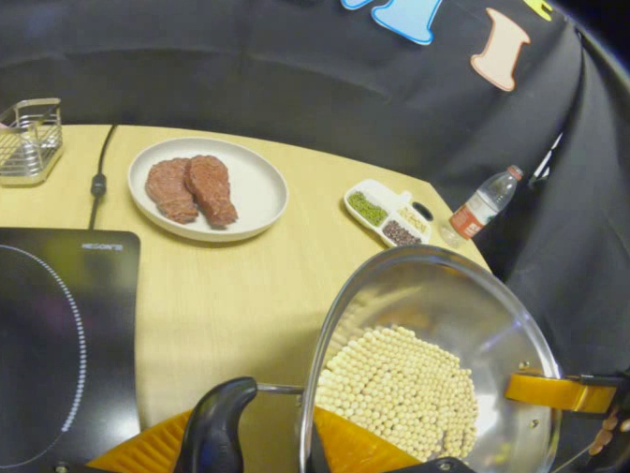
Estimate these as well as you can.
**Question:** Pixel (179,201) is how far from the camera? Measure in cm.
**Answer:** About 33.7 cm.

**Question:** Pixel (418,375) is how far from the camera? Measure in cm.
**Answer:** About 22.1 cm.

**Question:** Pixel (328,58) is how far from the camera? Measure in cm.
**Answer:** About 50.5 cm.

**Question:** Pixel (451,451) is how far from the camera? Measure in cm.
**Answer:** About 17.0 cm.

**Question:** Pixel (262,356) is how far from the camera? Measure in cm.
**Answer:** About 26.3 cm.

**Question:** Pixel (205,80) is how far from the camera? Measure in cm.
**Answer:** About 46.4 cm.

